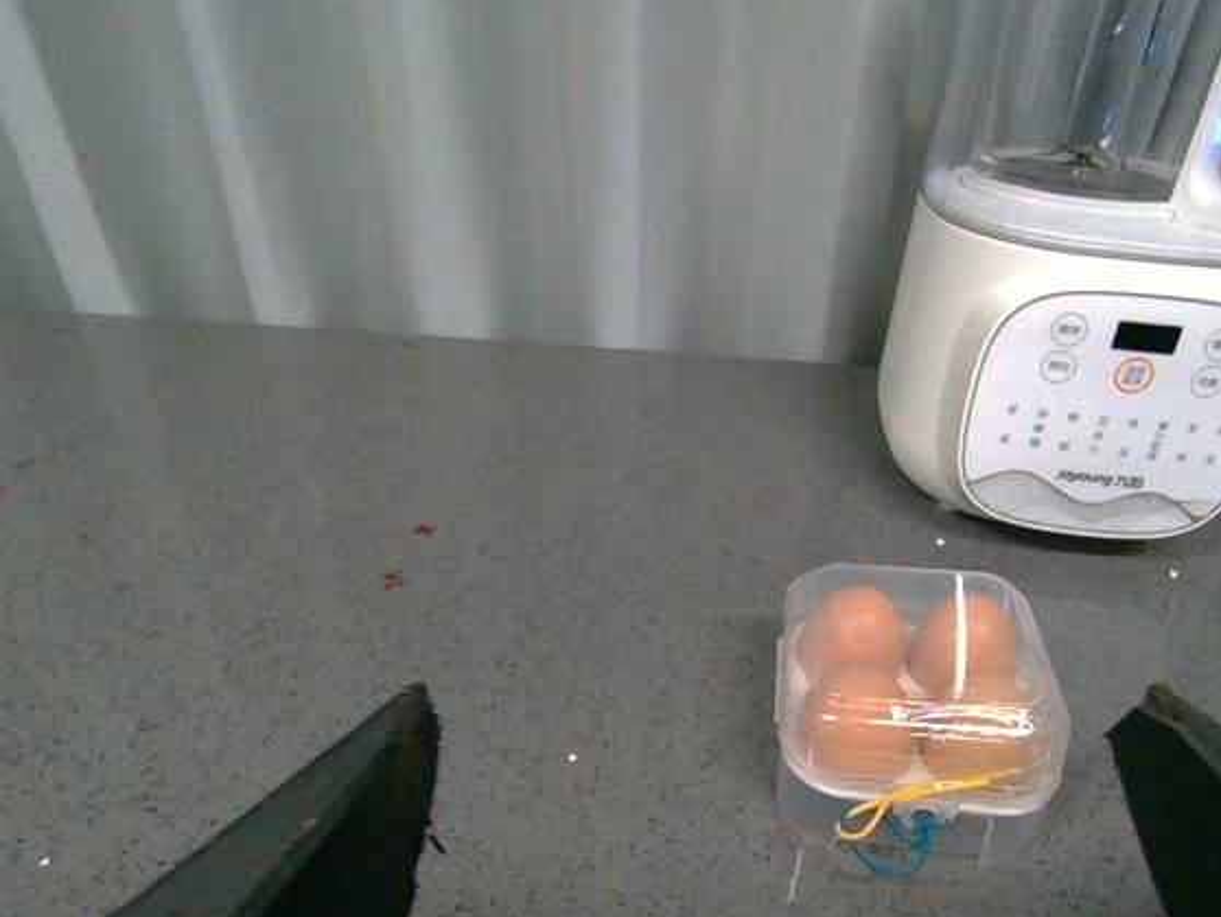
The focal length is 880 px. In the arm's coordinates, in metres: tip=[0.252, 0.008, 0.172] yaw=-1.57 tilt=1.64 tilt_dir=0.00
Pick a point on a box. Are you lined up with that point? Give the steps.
Box: at (920, 707)
Going straight down, the gripper lands: below the image
Gap right in the image ≈ 0.069 m
Gap up in the image ≈ 0.152 m
Image right, in the arm's axes = (cos(yaw), sin(yaw)) = (cos(-1.57), sin(-1.57)) = (0.001, -1.000)
Image up, in the arm's axes = (-sin(yaw), cos(yaw)) = (1.000, 0.001)
Move = gap right × image right + gap up × image up = 0.069 × (0.001, -1.000) + 0.152 × (1.000, 0.001) = (0.152, -0.069) m
Goal = tip + move = (0.252, 0.008) + (0.152, -0.069) = (0.404, -0.061) m
Length of the move = √(0.152² + (-0.069)²) = 0.167 m
Lined up (within 0.02 m)? 0.167 ≥ 0.02, so no
